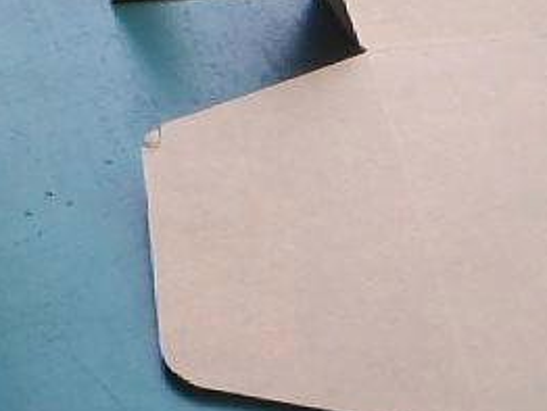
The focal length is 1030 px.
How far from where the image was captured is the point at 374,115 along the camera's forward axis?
17.59 inches

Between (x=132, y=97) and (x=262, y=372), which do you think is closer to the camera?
(x=262, y=372)

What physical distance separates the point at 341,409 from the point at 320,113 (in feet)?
0.512

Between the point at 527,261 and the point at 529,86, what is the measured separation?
0.354 feet

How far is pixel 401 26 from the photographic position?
497mm

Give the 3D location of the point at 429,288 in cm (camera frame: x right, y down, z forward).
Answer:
(5.4, 3.0, 37.2)

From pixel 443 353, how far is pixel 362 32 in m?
0.194

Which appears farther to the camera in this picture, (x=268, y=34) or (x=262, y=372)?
(x=268, y=34)

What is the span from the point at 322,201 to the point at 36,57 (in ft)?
0.537

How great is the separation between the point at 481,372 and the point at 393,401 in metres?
0.032

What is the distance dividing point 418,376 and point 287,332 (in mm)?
46

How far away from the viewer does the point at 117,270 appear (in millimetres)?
376

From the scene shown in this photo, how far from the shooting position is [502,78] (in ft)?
1.531

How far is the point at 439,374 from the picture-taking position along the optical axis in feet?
1.128

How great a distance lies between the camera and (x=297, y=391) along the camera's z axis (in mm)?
337

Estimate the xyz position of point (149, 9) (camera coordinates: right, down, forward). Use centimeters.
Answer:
(-6.1, -9.7, 50.9)

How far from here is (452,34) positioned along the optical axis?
0.493 metres

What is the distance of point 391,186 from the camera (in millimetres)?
413

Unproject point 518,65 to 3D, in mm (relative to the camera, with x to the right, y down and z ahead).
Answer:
(107, -61, 475)

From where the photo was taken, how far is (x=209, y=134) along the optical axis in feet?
1.430

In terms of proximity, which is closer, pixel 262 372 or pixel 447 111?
pixel 262 372
